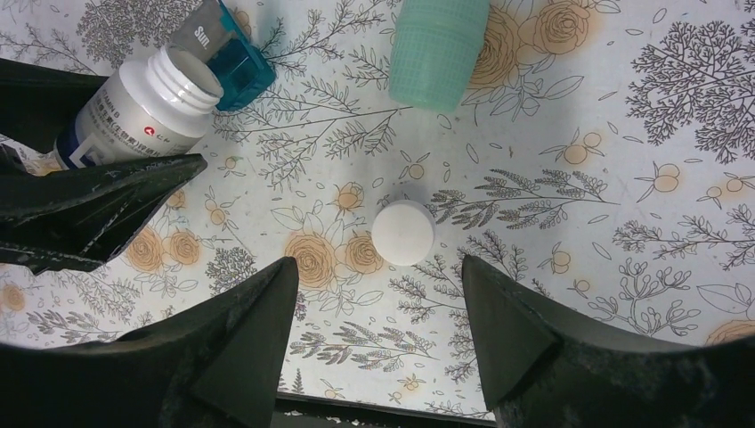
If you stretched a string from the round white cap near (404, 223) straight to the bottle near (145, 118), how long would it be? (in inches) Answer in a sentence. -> The Euclidean distance from the round white cap near (404, 223) to the bottle near (145, 118) measures 5.8 inches.
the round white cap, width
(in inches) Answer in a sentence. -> The breadth of the round white cap is about 1.5 inches.
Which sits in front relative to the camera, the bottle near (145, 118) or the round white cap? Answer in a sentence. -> The nearer to the camera, of the bottle near (145, 118) and the round white cap, is the bottle.
